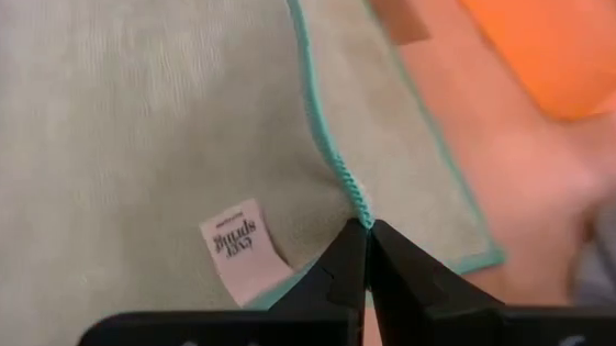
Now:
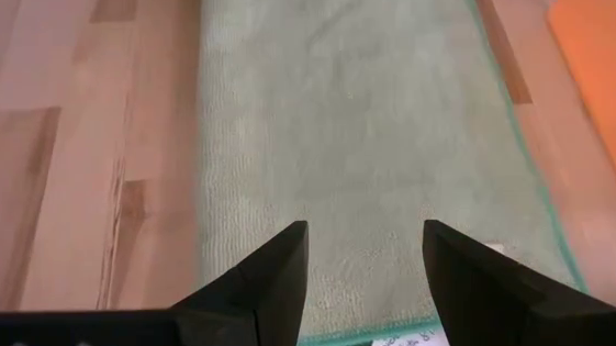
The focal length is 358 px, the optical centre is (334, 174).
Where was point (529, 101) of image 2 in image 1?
[426, 37]
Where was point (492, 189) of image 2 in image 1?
[402, 127]
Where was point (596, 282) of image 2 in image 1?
[528, 202]
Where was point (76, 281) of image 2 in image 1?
out of view
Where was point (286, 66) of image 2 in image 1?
[155, 39]
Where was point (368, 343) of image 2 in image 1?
hidden
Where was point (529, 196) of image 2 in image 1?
[443, 127]
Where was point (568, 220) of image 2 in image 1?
[487, 145]
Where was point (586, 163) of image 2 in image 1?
[496, 86]
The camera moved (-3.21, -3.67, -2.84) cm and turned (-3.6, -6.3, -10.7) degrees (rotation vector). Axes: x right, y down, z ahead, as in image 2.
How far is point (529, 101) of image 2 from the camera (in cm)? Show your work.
Same point in image 1: (426, 37)
Lens distortion: small
Corrected for the turn = (426, 37) rotated by (3.6, 6.3, 10.7) degrees = (500, 29)
Disparity in y = 29 − 101 = -72 px
Pixels from centre = 29 − 174 = -145 px
Depth = (focal length × move down − pixels from centre × move ahead) / disparity = (358 × (-3.67) − (-145) × (-2.84)) / (-72) = (-1313.86 − 411.8) / (-72) = -1725.66 / (-72) = 24.0 cm
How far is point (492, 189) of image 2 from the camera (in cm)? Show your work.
Same point in image 1: (402, 127)
Lens distortion: small
Corrected for the turn = (402, 127) rotated by (3.6, 6.3, 10.7) degrees = (455, 120)
Disparity in y = 120 − 189 = -69 px
Pixels from centre = 120 − 174 = -54 px
Depth = (focal length × move down − pixels from centre × move ahead) / disparity = (358 × (-3.67) − (-54) × (-2.84)) / (-69) = (-1313.86 − 153.36) / (-69) = -1467.22 / (-69) = 21.3 cm
